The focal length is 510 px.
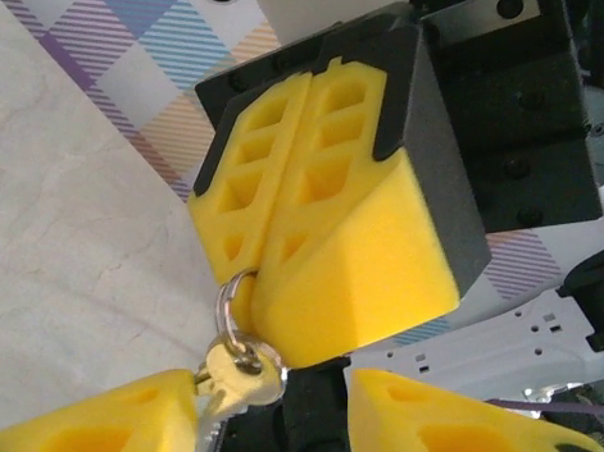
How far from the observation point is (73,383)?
395 millimetres

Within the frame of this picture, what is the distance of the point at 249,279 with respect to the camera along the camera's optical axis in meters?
0.084

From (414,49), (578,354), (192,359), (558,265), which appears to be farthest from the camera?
(558,265)

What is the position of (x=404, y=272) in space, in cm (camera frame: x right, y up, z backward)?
(1.7, -0.8, -8.7)

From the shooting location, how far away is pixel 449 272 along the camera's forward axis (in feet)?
0.298

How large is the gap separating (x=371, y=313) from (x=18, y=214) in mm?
437

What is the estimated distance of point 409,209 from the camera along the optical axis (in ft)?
0.276

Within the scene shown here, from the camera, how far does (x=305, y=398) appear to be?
447mm

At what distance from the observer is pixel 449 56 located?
129 mm

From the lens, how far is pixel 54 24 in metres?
0.640

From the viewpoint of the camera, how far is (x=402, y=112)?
0.089m

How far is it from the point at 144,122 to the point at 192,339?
0.326 meters

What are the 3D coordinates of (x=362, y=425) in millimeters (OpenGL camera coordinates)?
(9, -30, -78)

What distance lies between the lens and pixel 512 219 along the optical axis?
0.139 m

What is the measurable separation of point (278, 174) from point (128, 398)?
0.048 meters

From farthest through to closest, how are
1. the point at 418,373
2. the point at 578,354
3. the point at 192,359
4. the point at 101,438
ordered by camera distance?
the point at 192,359
the point at 418,373
the point at 578,354
the point at 101,438

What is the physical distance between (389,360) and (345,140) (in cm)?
36.7

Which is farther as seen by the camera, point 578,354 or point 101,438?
point 578,354

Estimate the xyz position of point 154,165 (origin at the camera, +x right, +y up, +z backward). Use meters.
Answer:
(-0.216, 0.088, -0.721)

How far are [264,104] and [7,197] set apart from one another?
0.406 metres

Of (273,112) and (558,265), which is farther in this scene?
(558,265)

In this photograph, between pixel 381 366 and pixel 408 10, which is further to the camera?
pixel 381 366

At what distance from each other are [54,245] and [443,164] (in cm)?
43.4
